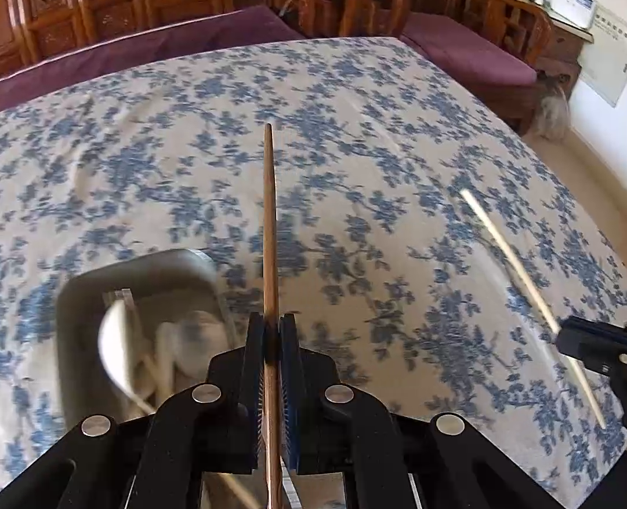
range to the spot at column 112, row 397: 21.9cm
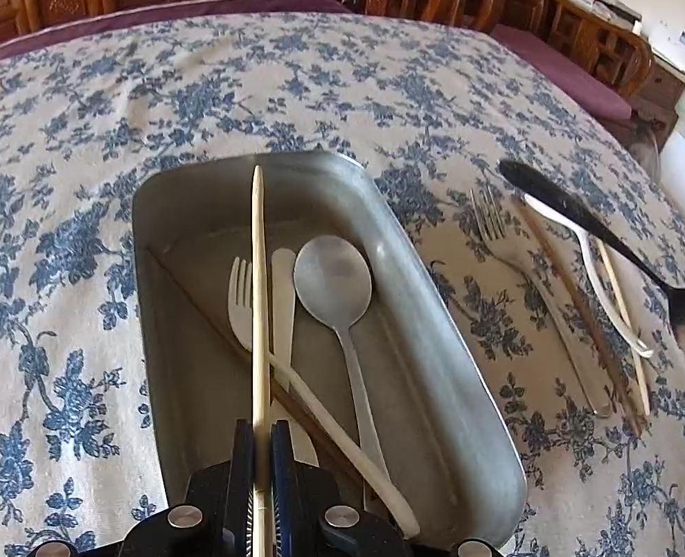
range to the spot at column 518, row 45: 103.6cm
